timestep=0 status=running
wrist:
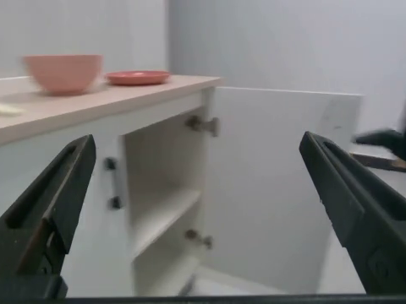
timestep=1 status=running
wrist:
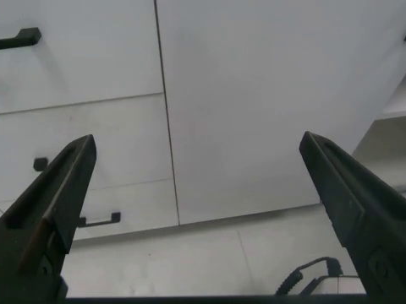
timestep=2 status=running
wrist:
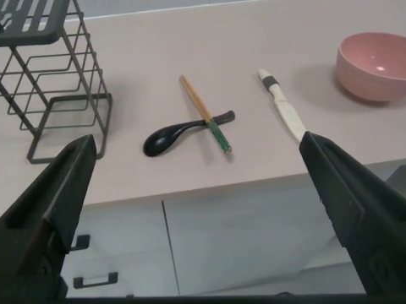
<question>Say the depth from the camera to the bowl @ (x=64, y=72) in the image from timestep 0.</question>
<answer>The depth is 494 millimeters.</answer>
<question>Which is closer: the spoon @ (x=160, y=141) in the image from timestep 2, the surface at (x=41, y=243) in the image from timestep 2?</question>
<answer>The surface at (x=41, y=243) in the image from timestep 2.</answer>
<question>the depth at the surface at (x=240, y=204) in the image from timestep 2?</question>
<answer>It's 478 millimeters away.</answer>
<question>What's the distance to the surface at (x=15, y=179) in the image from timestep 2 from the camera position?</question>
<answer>I'd say 389 millimeters.</answer>
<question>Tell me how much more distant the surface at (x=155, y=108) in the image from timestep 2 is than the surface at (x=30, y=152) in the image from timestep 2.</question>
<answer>84 millimeters farther.</answer>
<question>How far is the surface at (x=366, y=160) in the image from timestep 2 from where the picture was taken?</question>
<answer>432 millimeters or so.</answer>
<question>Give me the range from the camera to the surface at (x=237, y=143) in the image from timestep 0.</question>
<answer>That's 847 millimeters.</answer>
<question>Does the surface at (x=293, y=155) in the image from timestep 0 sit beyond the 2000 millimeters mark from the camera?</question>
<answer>No.</answer>
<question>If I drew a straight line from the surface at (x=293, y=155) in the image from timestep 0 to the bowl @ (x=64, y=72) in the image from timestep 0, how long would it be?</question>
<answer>My estimate is 625 millimeters.</answer>
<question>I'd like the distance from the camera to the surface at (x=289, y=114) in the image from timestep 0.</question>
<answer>Somewhere near 788 millimeters.</answer>
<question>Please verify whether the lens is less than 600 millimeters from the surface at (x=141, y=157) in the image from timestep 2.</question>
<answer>Yes.</answer>
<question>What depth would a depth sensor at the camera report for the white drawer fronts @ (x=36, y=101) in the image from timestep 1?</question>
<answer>Somewhere near 375 millimeters.</answer>
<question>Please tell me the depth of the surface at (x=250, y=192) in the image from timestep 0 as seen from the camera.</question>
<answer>881 millimeters from the camera.</answer>
